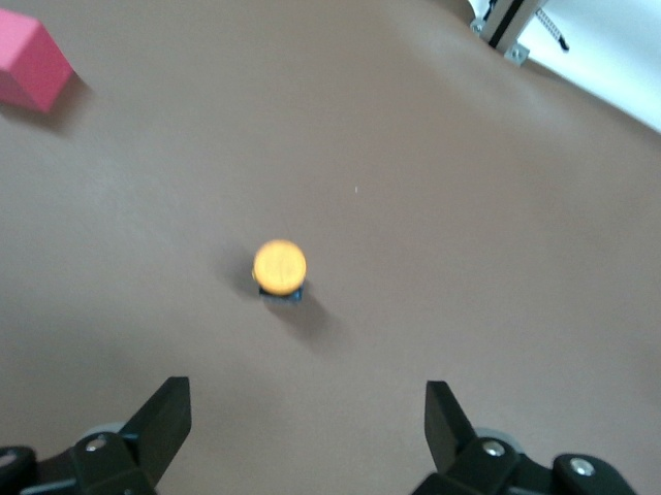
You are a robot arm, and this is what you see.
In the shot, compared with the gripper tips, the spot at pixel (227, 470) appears lower.
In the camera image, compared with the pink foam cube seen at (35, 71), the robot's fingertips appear lower.
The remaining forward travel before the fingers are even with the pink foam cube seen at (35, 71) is 21.9 centimeters.
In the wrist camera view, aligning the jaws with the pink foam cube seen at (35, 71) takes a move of 26.4 centimeters to the left and 21.0 centimeters up.
